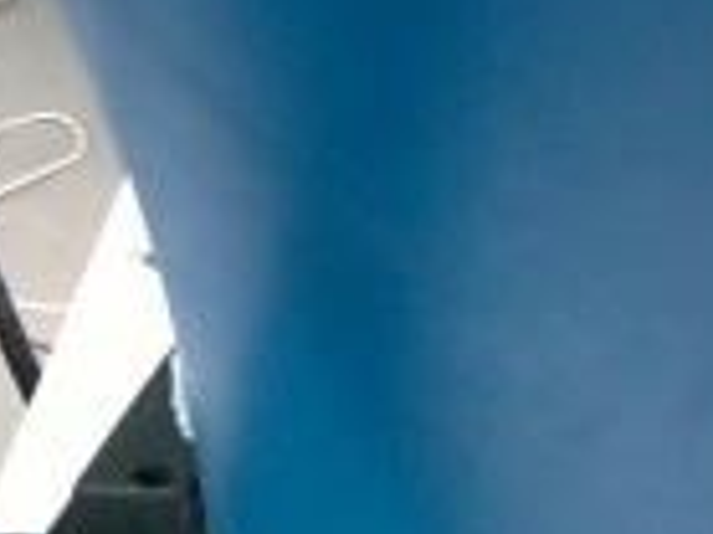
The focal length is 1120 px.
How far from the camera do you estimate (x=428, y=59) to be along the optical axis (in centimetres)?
4.3

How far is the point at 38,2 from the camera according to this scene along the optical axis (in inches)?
89.97

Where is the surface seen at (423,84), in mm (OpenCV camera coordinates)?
(3, -7, 44)

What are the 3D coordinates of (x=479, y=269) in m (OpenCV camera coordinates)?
(0.005, 0.000, 0.048)

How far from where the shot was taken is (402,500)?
56 millimetres

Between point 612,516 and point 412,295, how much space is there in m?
0.015

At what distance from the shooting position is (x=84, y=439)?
15.21 inches

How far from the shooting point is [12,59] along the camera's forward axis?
6.898ft

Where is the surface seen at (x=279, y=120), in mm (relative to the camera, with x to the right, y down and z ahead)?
(-3, -6, 48)

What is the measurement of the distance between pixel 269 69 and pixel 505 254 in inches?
0.49

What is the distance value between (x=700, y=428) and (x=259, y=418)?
0.076ft

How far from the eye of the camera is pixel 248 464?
2.46 inches

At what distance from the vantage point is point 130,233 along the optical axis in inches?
18.80

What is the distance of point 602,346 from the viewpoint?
0.158ft

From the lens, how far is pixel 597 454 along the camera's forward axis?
0.168ft
